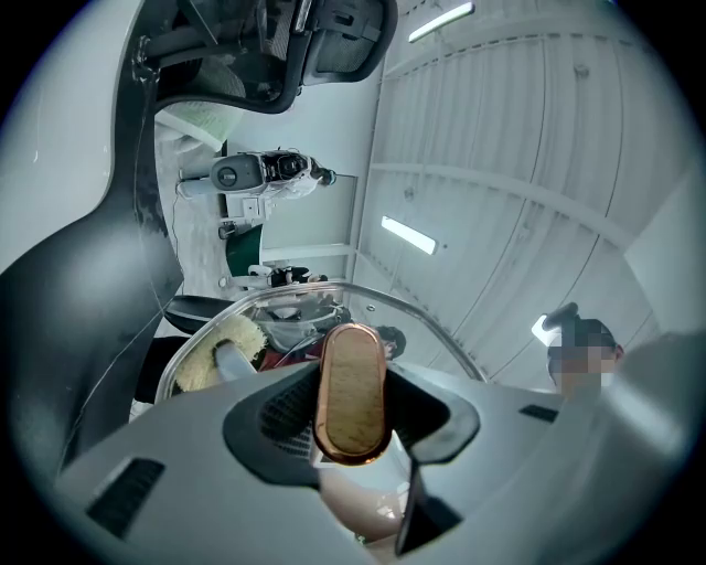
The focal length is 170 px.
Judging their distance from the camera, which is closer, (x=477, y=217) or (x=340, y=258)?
(x=477, y=217)

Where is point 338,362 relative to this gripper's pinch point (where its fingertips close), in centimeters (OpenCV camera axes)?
(-1.7, -0.2, -1.3)

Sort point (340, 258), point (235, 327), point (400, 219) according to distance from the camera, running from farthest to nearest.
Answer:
point (340, 258) > point (400, 219) > point (235, 327)

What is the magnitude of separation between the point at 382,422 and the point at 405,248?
2.80 metres

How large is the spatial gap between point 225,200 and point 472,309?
3.74 metres

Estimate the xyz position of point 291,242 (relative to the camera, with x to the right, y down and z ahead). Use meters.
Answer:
(-1.278, -0.781, 3.347)

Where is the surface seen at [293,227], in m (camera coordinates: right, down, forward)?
(-1.186, -1.044, 3.195)

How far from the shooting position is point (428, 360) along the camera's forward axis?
234.6 centimetres

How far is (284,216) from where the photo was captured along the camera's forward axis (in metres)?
2.99

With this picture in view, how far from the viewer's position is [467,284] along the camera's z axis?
173.3cm

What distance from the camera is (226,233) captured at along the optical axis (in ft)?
6.93

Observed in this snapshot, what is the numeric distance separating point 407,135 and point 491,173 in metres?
1.77

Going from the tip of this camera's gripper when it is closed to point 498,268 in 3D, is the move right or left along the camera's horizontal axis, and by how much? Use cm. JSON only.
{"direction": "right", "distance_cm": 147.3}

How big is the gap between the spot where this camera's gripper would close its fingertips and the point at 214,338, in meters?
0.13

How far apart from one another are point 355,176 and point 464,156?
7.031 ft

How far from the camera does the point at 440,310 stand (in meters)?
2.13

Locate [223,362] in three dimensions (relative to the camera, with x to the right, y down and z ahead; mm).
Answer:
(-106, 69, 108)

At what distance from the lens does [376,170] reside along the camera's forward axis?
2904 millimetres

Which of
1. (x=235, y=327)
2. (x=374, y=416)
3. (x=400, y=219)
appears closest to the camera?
(x=374, y=416)

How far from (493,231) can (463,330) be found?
121.3cm

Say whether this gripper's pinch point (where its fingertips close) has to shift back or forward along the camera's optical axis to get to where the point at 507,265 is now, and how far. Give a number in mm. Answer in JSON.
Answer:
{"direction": "forward", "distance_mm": 1169}

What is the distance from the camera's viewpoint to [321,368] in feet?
0.32

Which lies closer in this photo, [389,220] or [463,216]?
[463,216]

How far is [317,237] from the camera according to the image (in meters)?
3.52

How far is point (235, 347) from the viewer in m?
0.12

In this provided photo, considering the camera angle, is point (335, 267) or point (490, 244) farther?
point (335, 267)

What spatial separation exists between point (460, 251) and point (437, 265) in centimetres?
39.8
